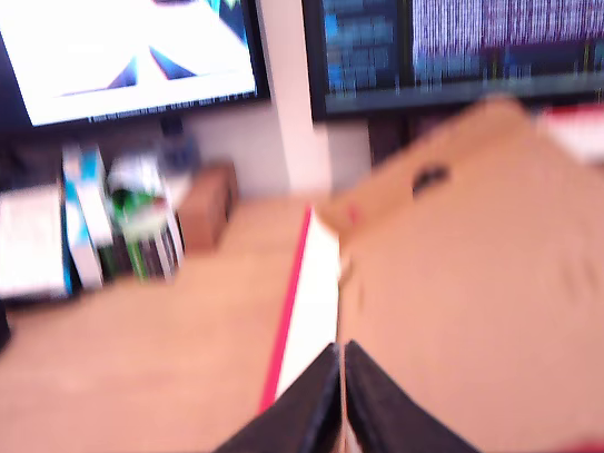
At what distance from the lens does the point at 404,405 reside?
92mm

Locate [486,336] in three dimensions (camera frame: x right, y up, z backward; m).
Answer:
(0.095, -0.057, -0.252)

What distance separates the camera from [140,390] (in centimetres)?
34.5

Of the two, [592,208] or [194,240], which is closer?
[592,208]

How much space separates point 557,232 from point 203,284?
1.007ft

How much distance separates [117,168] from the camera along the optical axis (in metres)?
0.510

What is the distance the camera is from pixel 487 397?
0.730 feet

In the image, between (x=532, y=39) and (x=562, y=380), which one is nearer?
(x=562, y=380)

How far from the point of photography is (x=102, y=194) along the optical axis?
0.460 m

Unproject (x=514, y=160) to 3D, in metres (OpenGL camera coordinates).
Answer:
(0.165, 0.051, -0.387)

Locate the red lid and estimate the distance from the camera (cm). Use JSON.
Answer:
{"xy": [495, 286], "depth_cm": 27.7}

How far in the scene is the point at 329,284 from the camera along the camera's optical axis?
39.5 cm

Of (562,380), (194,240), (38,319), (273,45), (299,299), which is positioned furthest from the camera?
(273,45)

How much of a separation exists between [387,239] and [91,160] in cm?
28.0

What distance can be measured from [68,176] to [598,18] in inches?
19.19

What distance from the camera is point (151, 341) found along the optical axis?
397 millimetres

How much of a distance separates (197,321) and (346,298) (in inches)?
4.92

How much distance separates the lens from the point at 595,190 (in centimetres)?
28.7
